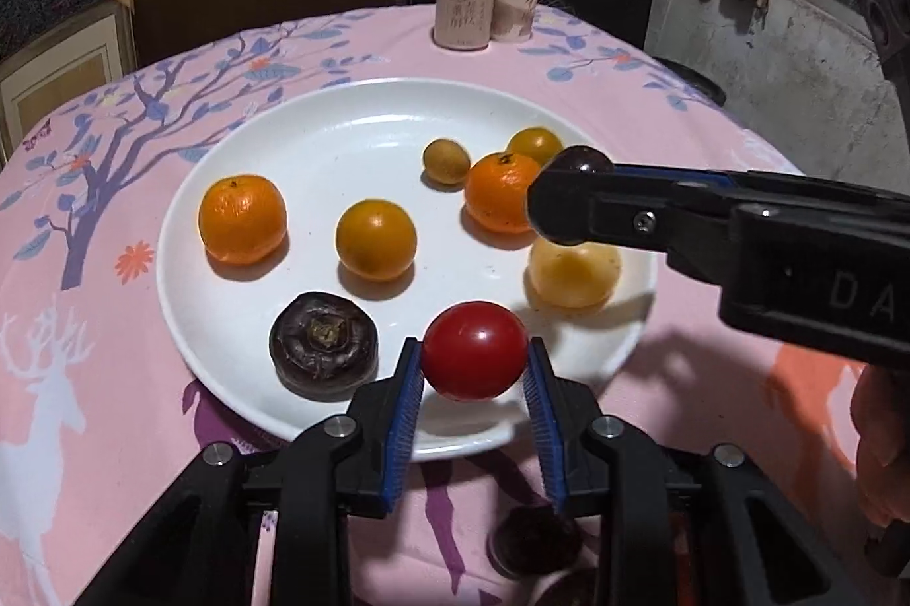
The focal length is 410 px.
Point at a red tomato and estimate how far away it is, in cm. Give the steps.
Position in the image: (475, 351)
Edge pixels: (421, 351), (528, 351)
Apparent size = 528 − 421 = 107 px
True size ≈ 3.0 cm
Distance from the camera = focal length × true size / apparent size = 410 × 3.0 / 107 = 11.5 cm
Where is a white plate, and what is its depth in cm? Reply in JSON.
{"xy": [320, 127], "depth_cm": 26.1}
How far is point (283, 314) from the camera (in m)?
0.146
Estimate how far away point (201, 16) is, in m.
0.846
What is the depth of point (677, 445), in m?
0.152
